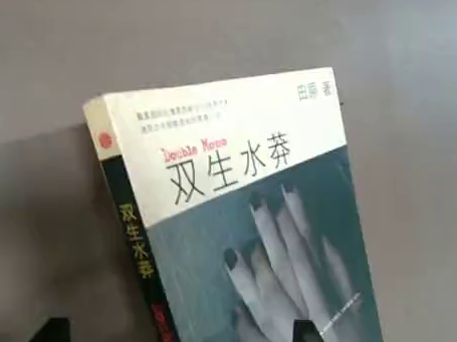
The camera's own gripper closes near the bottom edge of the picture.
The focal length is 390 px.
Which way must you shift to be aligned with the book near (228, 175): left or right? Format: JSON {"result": "right"}
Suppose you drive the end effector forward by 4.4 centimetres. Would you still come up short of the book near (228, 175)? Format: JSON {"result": false}
